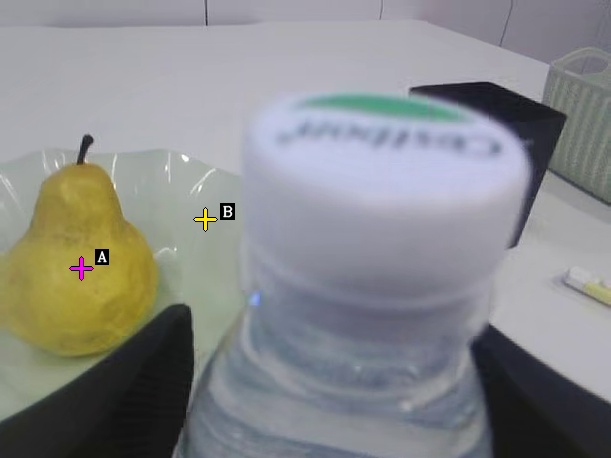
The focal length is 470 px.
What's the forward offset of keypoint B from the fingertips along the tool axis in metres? 0.179 metres
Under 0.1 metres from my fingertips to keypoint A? no
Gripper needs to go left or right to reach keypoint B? left
